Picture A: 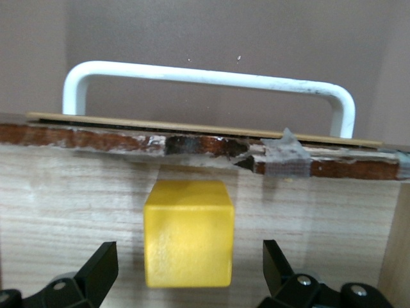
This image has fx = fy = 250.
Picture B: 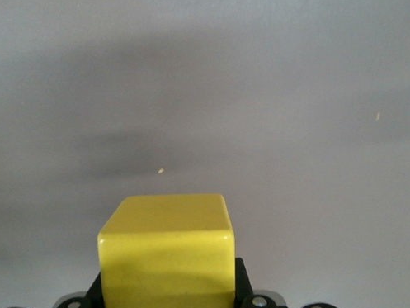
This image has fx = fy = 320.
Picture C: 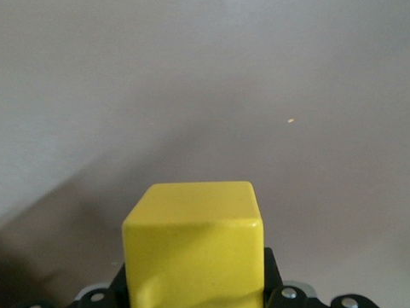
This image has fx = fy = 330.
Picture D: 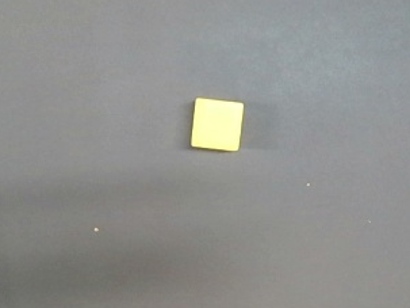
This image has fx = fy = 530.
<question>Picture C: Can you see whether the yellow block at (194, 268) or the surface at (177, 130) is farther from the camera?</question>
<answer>surface at (177, 130)</answer>
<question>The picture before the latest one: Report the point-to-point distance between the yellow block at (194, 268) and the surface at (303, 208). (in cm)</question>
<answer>35.6</answer>
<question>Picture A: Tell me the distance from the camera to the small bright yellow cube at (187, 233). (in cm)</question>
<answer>13.1</answer>
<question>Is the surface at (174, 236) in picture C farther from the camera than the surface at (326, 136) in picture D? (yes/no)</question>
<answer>no</answer>
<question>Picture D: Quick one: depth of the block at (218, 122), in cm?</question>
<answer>54.5</answer>
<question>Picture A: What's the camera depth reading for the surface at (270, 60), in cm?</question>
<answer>27.3</answer>
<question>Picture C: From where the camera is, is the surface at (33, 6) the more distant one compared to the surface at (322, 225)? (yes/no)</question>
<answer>no</answer>
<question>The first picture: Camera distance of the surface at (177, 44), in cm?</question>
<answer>26.5</answer>
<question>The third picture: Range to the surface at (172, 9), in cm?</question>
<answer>36.6</answer>
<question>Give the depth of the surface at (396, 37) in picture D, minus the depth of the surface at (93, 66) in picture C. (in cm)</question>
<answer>18.3</answer>
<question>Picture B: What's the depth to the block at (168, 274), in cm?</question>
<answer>11.6</answer>
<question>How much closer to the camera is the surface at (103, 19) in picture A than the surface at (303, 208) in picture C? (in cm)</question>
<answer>18.7</answer>
